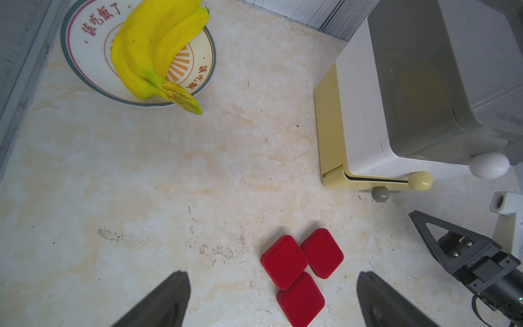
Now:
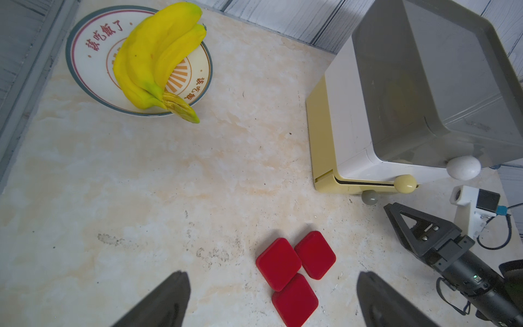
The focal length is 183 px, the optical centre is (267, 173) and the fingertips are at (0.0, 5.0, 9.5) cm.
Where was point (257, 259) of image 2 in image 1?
[262, 257]
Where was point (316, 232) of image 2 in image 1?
[323, 229]
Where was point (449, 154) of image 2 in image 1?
[474, 150]
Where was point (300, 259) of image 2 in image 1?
[307, 257]
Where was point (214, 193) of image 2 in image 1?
[218, 188]
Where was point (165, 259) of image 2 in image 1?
[168, 256]
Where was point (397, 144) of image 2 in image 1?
[417, 139]
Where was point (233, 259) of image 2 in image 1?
[237, 256]
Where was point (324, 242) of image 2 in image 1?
[331, 240]
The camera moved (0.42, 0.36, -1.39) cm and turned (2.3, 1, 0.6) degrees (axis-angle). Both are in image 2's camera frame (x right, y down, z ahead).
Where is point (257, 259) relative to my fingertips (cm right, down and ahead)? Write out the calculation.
Same point in image 1: (262, 257)
Lens distortion: small
Without the rotation = (262, 257) rotated by (-2.3, -1, -0.6) degrees = (260, 266)
Disparity in y = 266 - 259 = 7 px, too small to triangulate
Depth by eye ≈ 27.5 cm
Right of the camera ≈ -1.5 cm
Down from the camera ≈ 12.1 cm
Offset = (right, down, depth) - fingertips = (-1.5, 12.1, 27.5) - (0.0, 5.0, 9.5) = (-1.5, 7.1, 18.0) cm
Between the fingers? no
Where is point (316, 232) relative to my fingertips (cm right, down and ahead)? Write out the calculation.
Same point in image 1: (323, 229)
Lens distortion: small
Without the rotation = (323, 229) rotated by (-2.3, -1, -0.6) degrees = (321, 236)
Disparity in x = 321 - 316 = 5 px, too small to triangulate
Depth by eye ≈ 31.1 cm
Right of the camera ≈ 8.3 cm
Down from the camera ≈ 9.4 cm
Offset = (right, down, depth) - fingertips = (8.3, 9.4, 31.1) - (0.0, 5.0, 9.5) = (8.3, 4.4, 21.6) cm
Between the fingers? no
